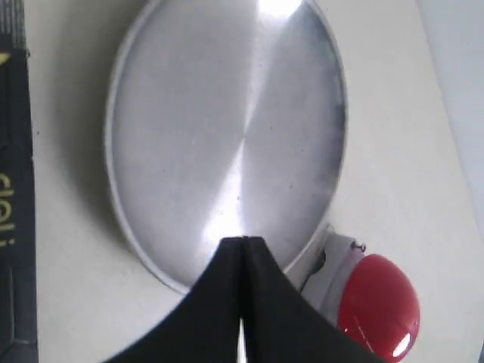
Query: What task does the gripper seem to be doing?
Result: Handling tabletop objects
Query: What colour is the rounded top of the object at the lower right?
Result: The rounded top is red.
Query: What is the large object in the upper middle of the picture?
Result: It is an oval-looking plate or shallow dish with a smooth, shiny surface.
Query: The dish at pixel (x=227, y=128): still ahead of the fingertips after they advance 5.8 cm in the direction they face?
Result: Yep.
